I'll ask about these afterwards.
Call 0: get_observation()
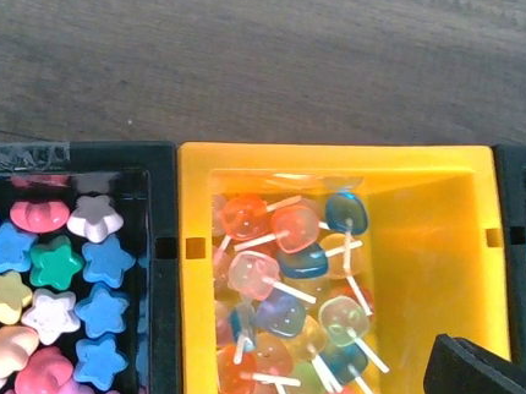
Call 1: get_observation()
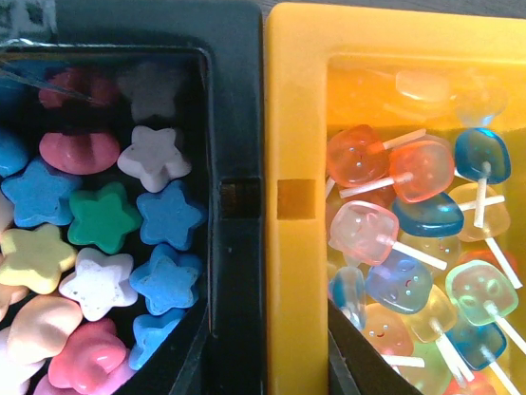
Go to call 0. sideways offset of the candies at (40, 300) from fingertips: left by 7.0 centimeters
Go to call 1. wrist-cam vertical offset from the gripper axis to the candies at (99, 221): up by 1.1 centimeters
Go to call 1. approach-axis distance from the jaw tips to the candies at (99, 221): 3.1 centimeters
